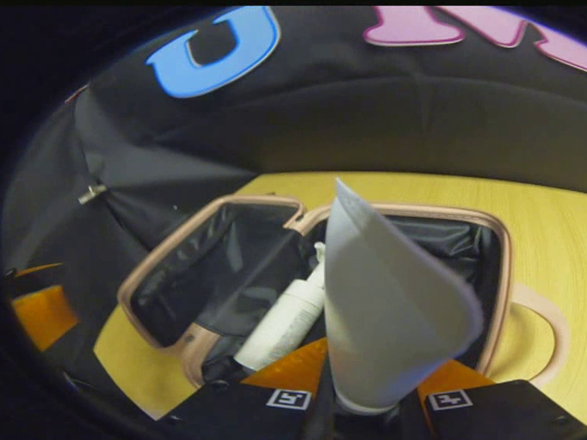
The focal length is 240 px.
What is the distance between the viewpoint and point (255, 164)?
0.604 metres

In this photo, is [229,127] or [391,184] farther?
[229,127]

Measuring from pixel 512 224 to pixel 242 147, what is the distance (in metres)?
0.585

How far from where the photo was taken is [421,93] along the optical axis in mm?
239

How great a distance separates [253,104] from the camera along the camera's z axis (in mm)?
413

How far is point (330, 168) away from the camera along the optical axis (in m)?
0.494

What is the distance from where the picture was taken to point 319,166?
502mm

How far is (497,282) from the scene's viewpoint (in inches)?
4.75

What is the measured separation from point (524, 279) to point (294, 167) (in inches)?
20.16

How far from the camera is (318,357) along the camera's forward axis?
0.099 m

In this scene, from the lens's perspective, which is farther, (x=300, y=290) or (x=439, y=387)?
(x=300, y=290)

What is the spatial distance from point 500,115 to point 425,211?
217mm

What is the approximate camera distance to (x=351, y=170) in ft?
1.542

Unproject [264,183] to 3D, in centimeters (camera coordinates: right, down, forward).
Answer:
(-8.0, -10.9, 60.0)

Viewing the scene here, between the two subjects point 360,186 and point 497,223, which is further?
point 360,186

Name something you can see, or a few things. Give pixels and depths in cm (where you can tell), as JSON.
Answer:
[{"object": "white pump bottle", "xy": [280, 328], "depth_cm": 18.4}, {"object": "grey tube", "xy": [384, 312]}, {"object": "open suitcase", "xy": [497, 265], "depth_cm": 13.4}]

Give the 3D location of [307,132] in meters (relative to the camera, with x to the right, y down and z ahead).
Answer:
(0.014, -0.194, 0.423)

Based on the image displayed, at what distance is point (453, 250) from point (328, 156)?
332 millimetres
